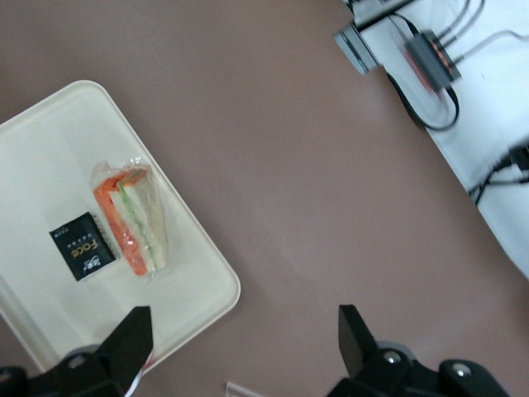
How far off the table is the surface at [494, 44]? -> 1.7 centimetres.
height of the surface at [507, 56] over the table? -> 1.7 centimetres.
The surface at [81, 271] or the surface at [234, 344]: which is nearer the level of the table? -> The surface at [234, 344].
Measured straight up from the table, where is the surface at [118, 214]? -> 9.3 centimetres.
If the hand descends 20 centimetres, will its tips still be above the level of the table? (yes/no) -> Yes.
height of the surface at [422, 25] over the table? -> 1.7 centimetres.
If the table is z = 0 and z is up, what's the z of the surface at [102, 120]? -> 0.0 centimetres.
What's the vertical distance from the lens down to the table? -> 45.8 centimetres.
